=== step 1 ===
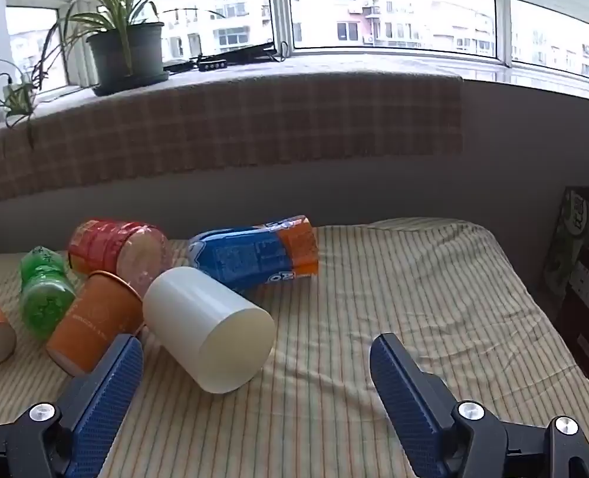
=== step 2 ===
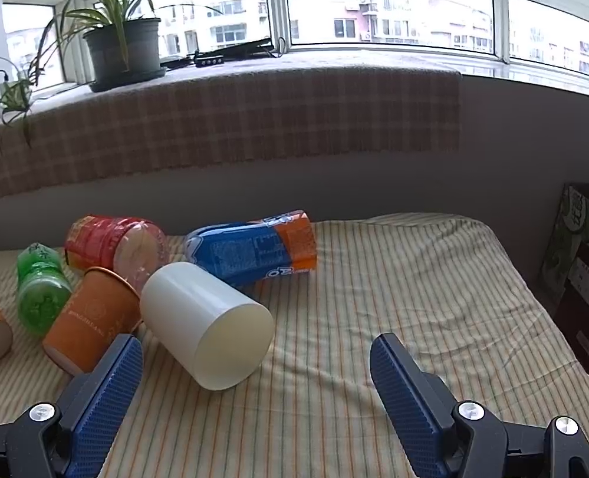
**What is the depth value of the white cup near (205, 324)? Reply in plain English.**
It's about 22.0 centimetres away.

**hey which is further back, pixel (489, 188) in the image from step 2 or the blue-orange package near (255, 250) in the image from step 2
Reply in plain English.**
The more distant is pixel (489, 188) in the image from step 2.

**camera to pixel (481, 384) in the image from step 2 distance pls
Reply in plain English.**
About 23.9 centimetres.

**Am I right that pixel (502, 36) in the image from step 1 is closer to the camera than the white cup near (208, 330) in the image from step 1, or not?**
No.

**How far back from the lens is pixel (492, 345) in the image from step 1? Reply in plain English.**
It's roughly 27.6 centimetres from the lens.

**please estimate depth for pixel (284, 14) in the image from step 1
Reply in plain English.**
104.0 centimetres or so.

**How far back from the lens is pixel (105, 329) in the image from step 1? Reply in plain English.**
Its depth is about 25.3 centimetres.

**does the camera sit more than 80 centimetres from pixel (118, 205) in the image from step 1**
No.

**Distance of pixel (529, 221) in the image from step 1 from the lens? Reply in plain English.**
61.0 centimetres, roughly.

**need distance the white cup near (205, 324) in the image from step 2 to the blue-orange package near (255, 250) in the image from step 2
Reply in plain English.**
Just about 12.2 centimetres.

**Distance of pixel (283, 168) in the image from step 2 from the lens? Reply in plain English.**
Its depth is about 52.6 centimetres.

